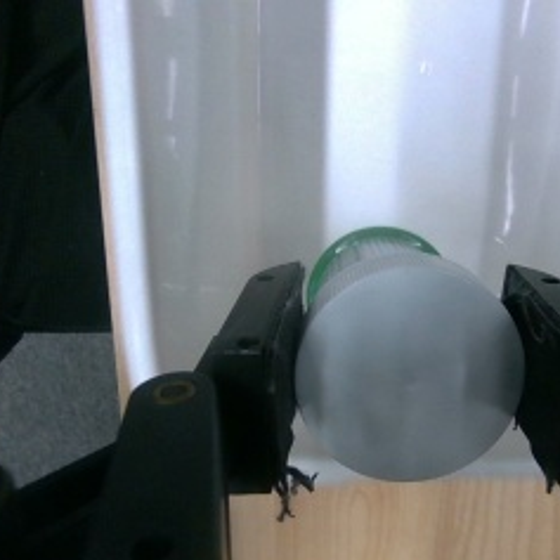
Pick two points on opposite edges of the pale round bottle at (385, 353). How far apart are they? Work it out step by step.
Physical size ≈ 3.8 cm
Edge pixels: (301, 342), (524, 371)
Apparent size = sqrt((524 - 301)^2 + (371 - 342)^2) = 225 px
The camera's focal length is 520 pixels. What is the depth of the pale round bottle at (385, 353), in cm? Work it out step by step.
Depth = focal length * physical size / apparent size = 520 * 3.8 / 225 = 8.8 cm
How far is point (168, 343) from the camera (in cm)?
25.9
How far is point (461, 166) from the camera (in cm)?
24.5
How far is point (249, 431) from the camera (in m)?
0.076
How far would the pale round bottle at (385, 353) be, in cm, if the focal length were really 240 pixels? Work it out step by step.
Depth = focal length * physical size / apparent size = 240 * 3.8 / 225 = 4.1 cm
